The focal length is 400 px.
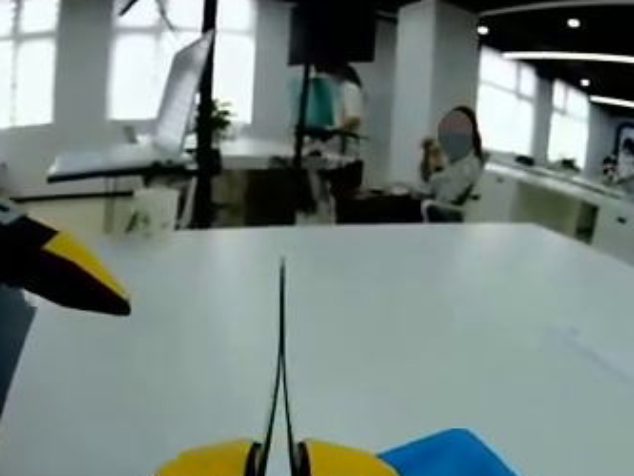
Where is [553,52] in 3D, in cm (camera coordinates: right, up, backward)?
(329.5, 251.3, -437.9)

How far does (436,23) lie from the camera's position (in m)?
3.56

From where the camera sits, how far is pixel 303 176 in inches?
92.74

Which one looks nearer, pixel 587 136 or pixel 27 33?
pixel 27 33

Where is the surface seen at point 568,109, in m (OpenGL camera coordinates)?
(4.344, 2.176, -5.637)

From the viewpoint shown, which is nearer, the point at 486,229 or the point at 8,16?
the point at 486,229

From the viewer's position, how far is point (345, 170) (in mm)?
2575

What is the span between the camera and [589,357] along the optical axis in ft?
1.23

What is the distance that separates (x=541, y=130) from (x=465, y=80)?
2.65m

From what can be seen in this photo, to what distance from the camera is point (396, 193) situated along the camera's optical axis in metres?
2.34

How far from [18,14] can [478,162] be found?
14.380 ft

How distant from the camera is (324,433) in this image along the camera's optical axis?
0.26m

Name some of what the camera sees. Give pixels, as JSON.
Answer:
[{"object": "tweezers", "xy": [280, 330]}]

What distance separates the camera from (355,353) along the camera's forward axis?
0.36m

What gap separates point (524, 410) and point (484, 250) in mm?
495

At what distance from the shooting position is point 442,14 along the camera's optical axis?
355.3 centimetres

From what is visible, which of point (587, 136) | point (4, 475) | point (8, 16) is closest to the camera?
point (4, 475)
